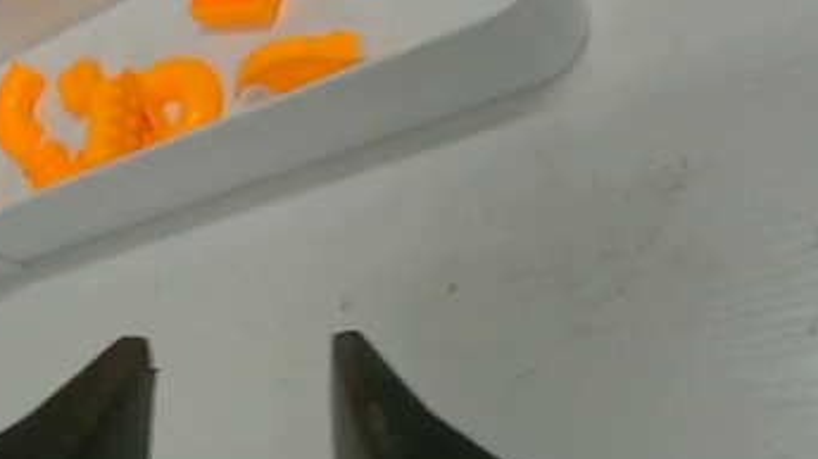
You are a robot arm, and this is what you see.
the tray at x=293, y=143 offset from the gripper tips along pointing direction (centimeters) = 11.4
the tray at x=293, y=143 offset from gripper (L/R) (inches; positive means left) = -0.5
